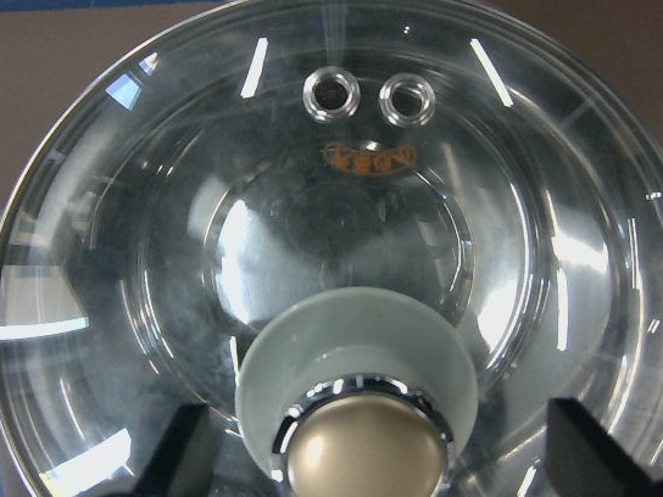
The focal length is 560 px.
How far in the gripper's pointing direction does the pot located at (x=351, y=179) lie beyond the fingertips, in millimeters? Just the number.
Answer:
87
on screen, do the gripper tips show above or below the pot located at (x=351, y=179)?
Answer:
below
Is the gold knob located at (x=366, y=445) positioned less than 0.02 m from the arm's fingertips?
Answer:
no
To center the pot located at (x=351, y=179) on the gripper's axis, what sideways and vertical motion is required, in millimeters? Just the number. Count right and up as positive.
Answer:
(-4, 62)
